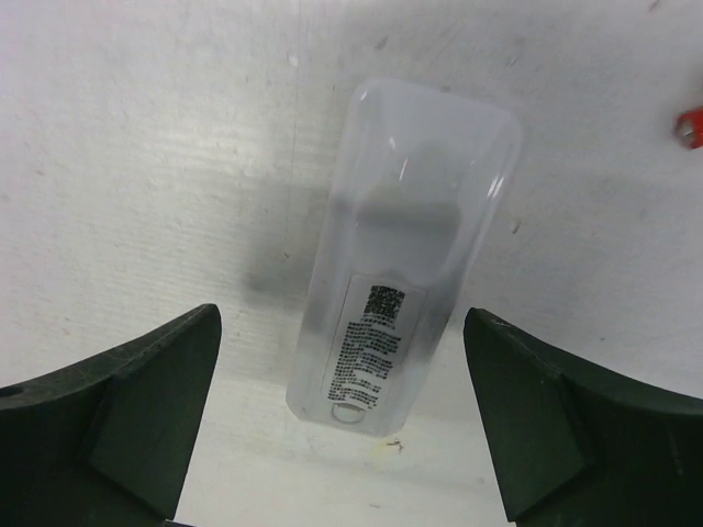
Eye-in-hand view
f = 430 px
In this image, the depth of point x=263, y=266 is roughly 15.7 cm.
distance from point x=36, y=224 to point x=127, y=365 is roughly 10.4 cm
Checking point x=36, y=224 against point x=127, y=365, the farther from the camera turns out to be point x=36, y=224.
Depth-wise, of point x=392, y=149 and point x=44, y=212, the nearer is point x=392, y=149.
